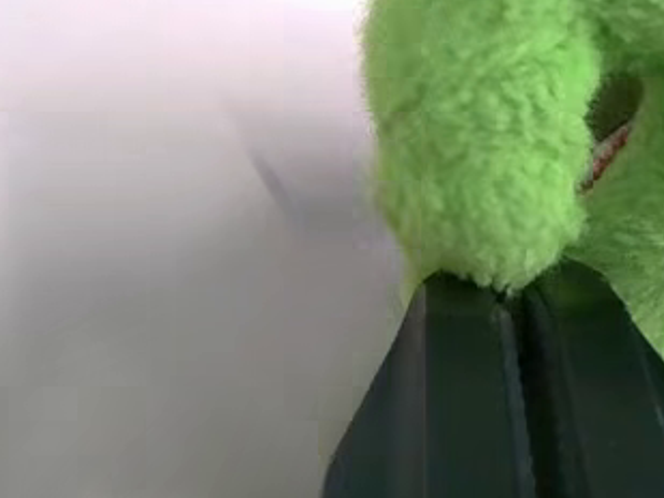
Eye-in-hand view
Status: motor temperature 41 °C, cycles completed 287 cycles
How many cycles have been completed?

287 cycles

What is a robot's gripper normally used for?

Grasping and holding objects

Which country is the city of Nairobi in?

Nairobi is in Kenya.

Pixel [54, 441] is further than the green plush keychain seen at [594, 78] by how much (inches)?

3.2 inches

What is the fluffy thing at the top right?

It looks like a soft plush toy or a piece of one.

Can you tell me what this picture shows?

A close-up of a fuzzy bright green plush item at the tips of dark gripper fingers, with a blurry pale grey surface behind.

